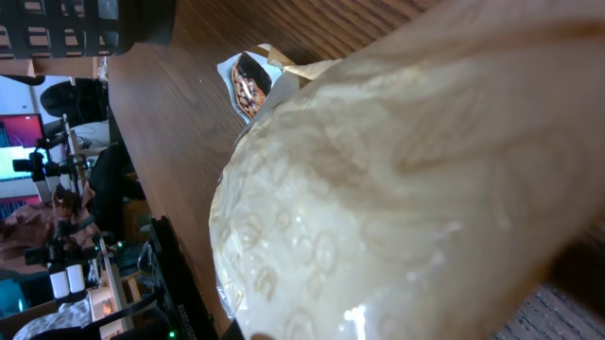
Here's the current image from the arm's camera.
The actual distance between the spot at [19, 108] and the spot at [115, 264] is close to 2392 mm.
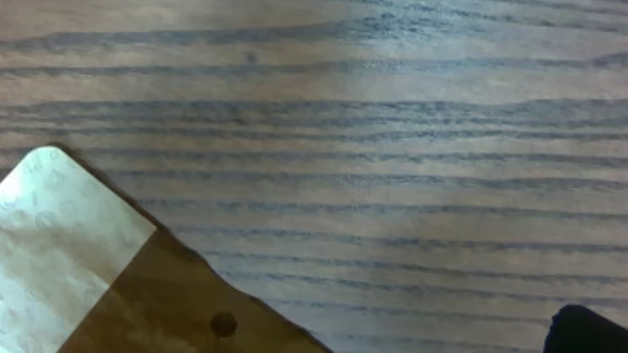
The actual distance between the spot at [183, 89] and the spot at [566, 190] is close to 118 mm.
